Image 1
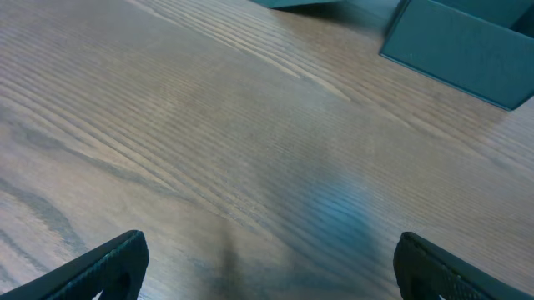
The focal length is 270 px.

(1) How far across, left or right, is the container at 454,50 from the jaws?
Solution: right: 21.4 cm
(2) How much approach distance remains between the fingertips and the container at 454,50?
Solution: around 25.8 cm
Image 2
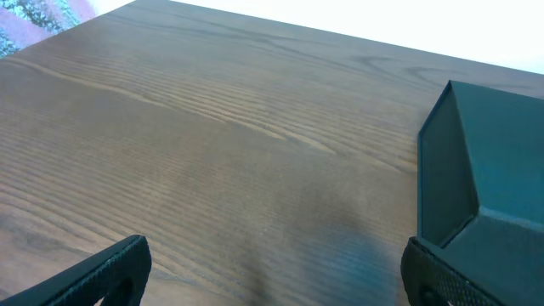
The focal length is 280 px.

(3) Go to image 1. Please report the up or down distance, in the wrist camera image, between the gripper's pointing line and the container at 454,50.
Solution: up: 3.9 cm
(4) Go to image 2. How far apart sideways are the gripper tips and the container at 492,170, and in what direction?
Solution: right: 15.4 cm
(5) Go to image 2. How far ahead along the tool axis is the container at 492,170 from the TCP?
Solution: around 9.7 cm
